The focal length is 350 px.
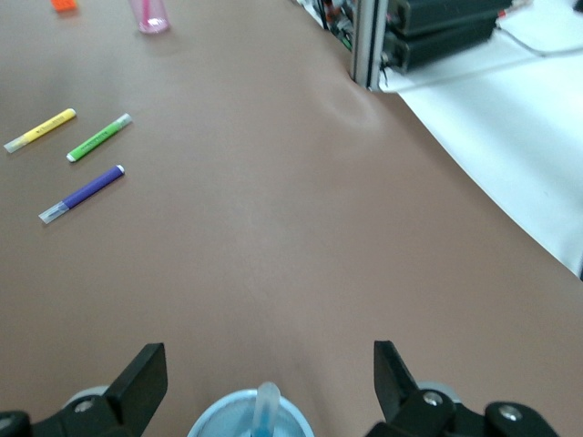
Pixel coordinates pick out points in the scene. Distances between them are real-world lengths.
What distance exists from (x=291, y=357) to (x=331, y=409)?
59mm

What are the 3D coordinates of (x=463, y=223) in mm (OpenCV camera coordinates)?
(213, 4, 442)

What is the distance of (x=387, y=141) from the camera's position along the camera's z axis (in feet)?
1.825

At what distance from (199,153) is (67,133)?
0.875 ft

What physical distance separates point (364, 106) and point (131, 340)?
0.509 metres

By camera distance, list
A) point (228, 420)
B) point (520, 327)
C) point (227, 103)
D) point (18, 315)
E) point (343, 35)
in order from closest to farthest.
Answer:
point (228, 420) < point (520, 327) < point (18, 315) < point (227, 103) < point (343, 35)

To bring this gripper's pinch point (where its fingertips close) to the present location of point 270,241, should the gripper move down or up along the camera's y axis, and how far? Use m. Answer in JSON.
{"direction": "up", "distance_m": 0.032}

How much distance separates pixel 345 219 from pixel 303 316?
144 millimetres

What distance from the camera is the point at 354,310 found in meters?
0.376

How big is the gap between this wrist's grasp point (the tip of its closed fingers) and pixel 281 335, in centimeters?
21.0

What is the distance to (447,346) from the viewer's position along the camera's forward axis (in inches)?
13.61

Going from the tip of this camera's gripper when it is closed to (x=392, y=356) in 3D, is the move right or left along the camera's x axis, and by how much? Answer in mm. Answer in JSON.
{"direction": "right", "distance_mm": 47}

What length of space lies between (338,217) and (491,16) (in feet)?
1.971

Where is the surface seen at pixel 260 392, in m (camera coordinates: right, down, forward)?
(-0.023, 0.116, 0.236)

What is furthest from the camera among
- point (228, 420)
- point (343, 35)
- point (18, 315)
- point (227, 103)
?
point (343, 35)

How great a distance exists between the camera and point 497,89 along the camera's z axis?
0.638m

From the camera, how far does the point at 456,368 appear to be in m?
0.332

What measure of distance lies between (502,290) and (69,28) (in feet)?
3.889

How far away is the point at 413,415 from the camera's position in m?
0.096

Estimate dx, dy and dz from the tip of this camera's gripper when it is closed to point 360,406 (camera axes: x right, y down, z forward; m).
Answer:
(0.071, 0.109, 0.153)

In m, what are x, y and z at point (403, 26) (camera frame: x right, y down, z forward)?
(0.204, -0.361, 0.654)

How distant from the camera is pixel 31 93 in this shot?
2.420ft

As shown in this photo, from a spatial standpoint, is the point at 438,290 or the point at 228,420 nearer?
the point at 228,420

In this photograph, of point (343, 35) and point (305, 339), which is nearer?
point (305, 339)

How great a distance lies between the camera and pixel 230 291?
40.2 centimetres

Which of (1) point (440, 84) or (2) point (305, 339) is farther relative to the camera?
(1) point (440, 84)

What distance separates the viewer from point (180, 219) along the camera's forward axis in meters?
0.478
